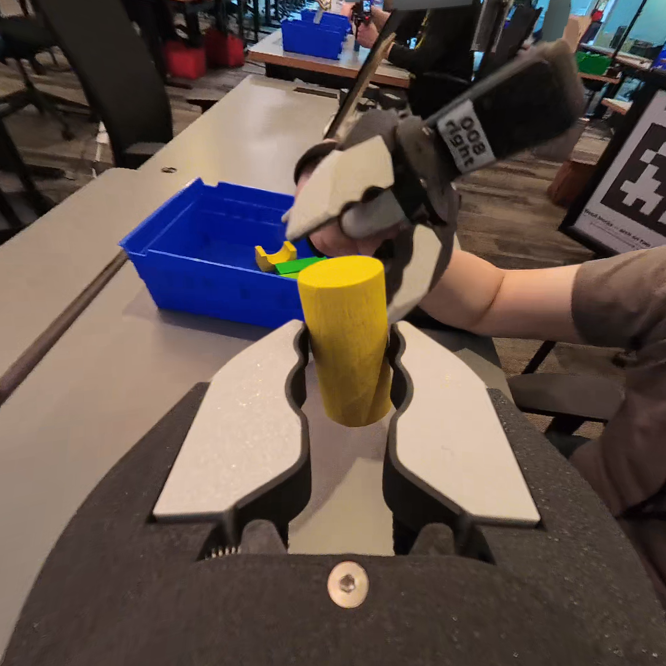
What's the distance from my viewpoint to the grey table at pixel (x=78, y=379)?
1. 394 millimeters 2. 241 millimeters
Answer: 1
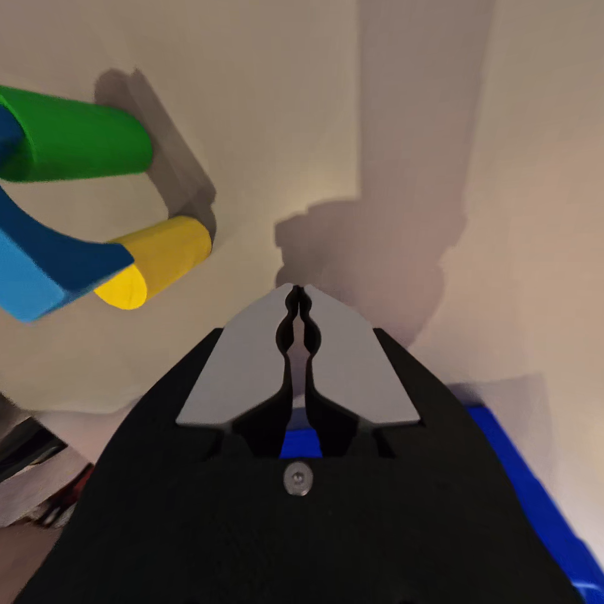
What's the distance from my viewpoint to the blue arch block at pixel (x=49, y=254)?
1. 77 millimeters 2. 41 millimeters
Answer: 1
